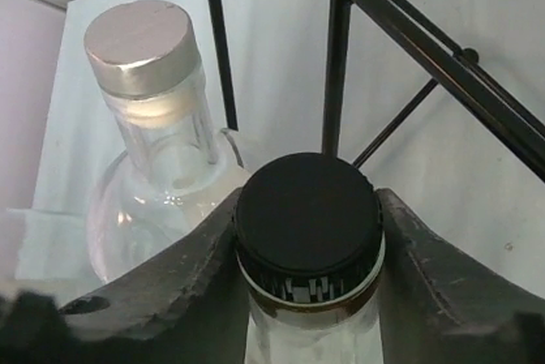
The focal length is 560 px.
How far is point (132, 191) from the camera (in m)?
0.222
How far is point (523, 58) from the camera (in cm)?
30.9
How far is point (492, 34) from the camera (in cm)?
32.3
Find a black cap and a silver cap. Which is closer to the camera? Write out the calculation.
Black cap: at (308, 226), depth ≈ 10.2 cm
Silver cap: at (138, 37), depth ≈ 16.9 cm
Comparison: 10.2 < 16.9
Closer to the camera: black cap
